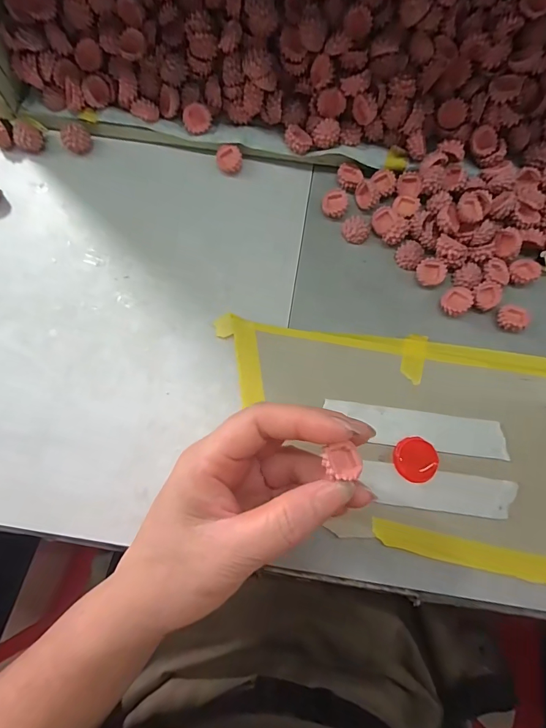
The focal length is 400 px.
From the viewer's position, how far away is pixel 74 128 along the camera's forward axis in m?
0.290

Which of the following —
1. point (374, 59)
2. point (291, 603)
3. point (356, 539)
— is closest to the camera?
point (356, 539)

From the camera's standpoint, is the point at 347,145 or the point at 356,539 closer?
the point at 356,539

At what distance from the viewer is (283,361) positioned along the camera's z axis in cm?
26.5

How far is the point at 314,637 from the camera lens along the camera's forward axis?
0.986ft

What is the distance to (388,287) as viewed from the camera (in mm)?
279

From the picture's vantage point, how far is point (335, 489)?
179mm

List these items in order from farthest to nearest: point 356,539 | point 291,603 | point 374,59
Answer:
point 291,603
point 374,59
point 356,539

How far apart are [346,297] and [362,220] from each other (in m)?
0.058

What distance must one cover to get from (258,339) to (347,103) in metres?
0.178

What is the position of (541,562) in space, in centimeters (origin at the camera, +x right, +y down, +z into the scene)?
(15.9, 11.8, 23.4)

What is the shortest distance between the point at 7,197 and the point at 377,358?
0.294 meters

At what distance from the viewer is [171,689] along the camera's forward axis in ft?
1.002

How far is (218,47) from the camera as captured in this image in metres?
0.270

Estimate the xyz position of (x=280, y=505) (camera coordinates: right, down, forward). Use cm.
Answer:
(0.3, 6.3, 17.5)

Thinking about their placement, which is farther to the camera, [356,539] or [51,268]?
[51,268]

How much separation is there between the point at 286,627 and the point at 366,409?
0.184 metres

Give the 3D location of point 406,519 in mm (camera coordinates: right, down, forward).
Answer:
(82, 95, 242)

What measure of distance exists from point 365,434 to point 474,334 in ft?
0.445

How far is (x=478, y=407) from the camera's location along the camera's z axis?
258 mm

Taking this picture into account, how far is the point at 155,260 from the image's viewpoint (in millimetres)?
286

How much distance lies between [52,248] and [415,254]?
259 mm
